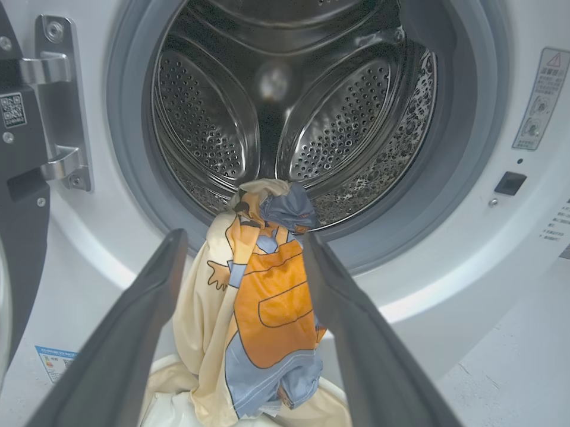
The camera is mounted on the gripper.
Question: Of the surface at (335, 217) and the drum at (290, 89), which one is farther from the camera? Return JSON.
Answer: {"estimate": "drum at (290, 89)"}

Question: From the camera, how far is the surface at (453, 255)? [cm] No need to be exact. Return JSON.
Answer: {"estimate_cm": 35}

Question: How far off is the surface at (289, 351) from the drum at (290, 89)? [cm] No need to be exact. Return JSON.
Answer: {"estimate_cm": 48}

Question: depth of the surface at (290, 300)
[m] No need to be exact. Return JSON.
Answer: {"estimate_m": 0.31}

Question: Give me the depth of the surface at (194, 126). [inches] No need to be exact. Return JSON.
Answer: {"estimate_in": 24}

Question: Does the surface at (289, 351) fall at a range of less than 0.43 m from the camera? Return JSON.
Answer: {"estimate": true}

